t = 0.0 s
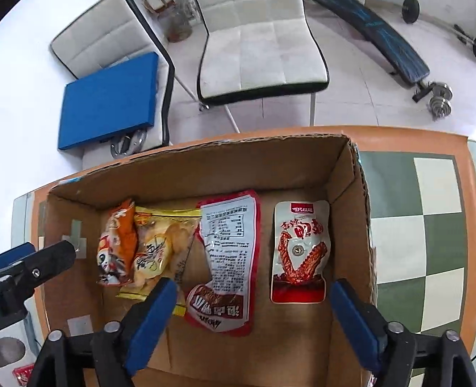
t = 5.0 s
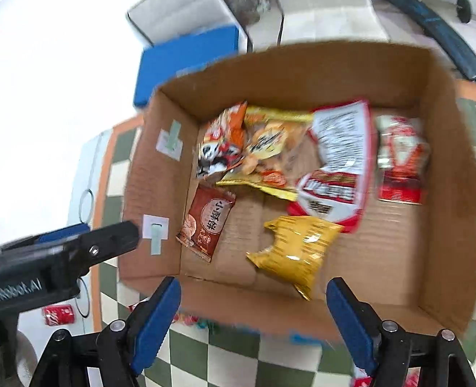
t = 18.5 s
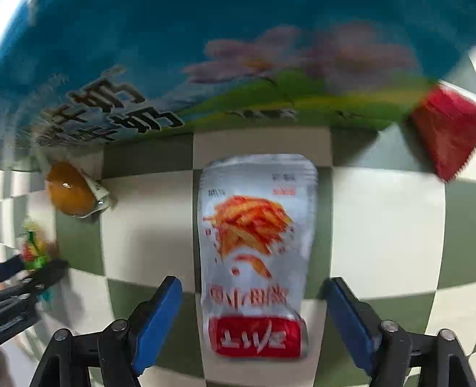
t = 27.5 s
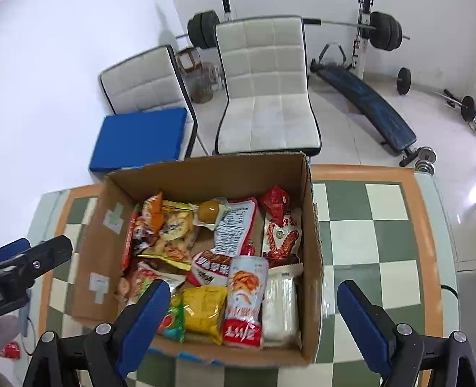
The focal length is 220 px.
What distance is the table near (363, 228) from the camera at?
0.315 m.
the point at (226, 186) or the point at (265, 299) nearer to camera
The point at (265, 299).
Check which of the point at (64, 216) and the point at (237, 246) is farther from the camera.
The point at (64, 216).
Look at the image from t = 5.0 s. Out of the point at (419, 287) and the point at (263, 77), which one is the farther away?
The point at (263, 77).
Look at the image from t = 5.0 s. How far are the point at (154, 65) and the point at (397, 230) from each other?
0.971 m.
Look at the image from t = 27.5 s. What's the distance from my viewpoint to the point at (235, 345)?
0.232 m.
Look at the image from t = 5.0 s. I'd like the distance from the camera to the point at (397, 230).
0.179 m.
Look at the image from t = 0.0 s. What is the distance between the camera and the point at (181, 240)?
0.229 m.
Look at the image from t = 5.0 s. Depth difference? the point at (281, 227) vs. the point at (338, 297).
0.130 m.
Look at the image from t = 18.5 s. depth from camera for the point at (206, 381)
0.121 m.
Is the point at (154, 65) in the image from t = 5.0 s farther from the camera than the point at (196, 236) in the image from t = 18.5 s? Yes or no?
Yes.
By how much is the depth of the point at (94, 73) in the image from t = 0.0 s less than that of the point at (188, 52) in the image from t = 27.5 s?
0.865 m.
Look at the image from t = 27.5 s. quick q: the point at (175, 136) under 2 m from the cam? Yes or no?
Yes.
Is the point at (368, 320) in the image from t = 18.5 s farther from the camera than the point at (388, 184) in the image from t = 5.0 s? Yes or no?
No.
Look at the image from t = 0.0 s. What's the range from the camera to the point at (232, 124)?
0.886 m.
